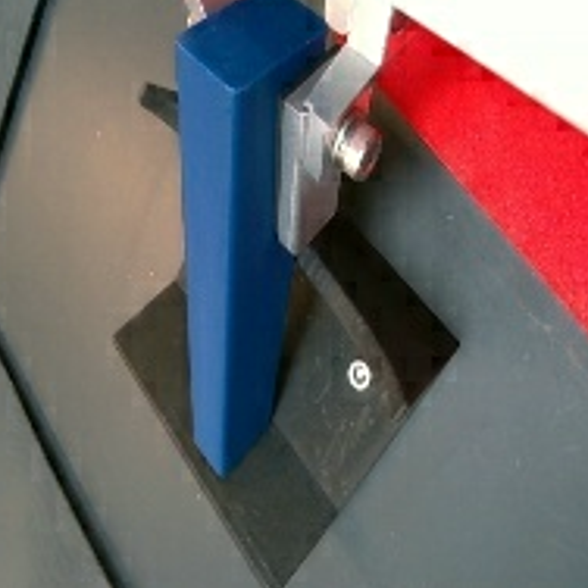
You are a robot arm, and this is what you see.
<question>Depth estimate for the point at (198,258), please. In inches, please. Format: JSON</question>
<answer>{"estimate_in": 5.7}</answer>
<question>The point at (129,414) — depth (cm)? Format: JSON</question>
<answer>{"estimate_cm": 28.9}</answer>
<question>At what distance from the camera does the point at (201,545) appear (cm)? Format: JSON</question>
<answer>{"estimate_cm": 27.0}</answer>
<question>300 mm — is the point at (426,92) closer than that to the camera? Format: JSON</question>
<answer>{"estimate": true}</answer>
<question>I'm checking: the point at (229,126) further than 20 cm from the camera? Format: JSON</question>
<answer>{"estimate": false}</answer>
